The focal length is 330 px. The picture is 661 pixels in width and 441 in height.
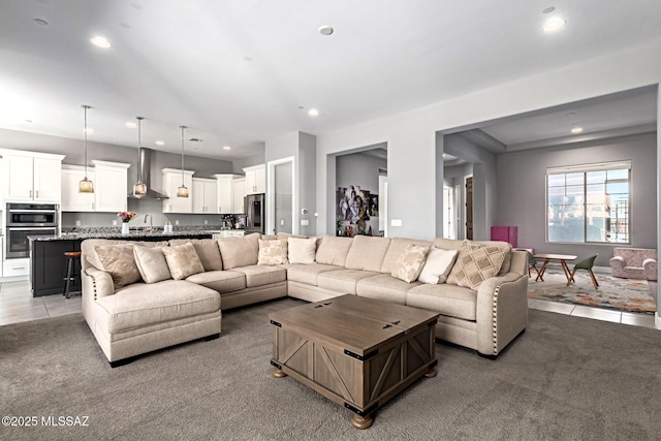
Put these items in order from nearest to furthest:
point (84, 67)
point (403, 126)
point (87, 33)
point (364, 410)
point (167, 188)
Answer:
point (364, 410) < point (87, 33) < point (84, 67) < point (403, 126) < point (167, 188)

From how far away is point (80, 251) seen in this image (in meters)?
5.27

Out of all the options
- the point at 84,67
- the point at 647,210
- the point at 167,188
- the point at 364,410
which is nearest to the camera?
the point at 364,410

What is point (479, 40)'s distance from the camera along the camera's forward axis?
327cm

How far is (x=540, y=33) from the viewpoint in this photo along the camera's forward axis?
3.16 m

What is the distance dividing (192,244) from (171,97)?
2172 mm

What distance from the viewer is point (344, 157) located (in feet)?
26.0

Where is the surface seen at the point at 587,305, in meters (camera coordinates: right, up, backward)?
(3.37, -1.11, -4.38)

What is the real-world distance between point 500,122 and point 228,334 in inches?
175

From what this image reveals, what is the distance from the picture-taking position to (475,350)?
2.81 meters

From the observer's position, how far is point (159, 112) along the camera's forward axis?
17.8 ft

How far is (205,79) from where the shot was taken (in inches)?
163

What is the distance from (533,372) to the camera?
8.08ft

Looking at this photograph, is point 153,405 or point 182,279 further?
point 182,279

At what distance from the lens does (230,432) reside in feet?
5.83

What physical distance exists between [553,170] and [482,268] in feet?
20.4

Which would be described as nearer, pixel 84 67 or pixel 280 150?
pixel 84 67

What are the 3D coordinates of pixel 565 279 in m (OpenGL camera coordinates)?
(4.35, -1.09, -6.18)

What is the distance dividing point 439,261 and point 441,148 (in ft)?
8.08

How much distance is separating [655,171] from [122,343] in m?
9.14

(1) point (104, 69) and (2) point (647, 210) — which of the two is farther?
(2) point (647, 210)

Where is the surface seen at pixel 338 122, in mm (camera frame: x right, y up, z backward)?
(140, 1779, -6051)

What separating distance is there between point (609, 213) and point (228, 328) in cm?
812
